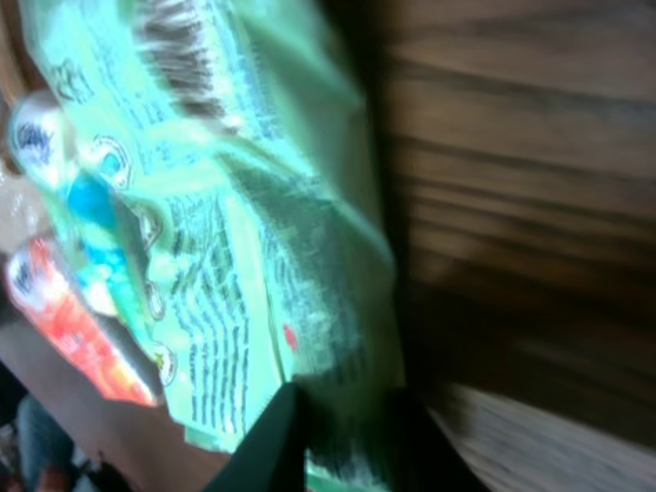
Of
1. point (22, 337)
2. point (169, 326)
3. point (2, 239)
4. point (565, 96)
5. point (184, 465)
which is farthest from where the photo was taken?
point (22, 337)

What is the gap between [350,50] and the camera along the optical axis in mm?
81

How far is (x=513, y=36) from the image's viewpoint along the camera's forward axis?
0.063m

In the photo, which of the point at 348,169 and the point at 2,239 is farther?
the point at 2,239

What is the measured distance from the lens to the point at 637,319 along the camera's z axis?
66 mm

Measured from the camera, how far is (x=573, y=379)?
3.06 inches

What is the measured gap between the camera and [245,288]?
93 mm

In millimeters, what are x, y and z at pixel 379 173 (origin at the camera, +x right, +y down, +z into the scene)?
(10, -14, 88)

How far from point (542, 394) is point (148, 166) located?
0.302ft

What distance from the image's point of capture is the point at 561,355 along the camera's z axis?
0.255 ft

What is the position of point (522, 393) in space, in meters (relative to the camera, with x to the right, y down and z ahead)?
(0.039, 0.029, 0.087)

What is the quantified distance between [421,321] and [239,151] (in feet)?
0.170

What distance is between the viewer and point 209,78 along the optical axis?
7.9cm

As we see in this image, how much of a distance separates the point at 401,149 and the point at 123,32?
0.183 feet

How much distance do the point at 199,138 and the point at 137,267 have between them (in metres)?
0.046

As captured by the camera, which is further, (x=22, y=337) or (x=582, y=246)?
(x=22, y=337)

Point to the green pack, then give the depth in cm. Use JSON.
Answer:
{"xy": [218, 232], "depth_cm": 9.4}

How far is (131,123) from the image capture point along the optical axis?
94 mm
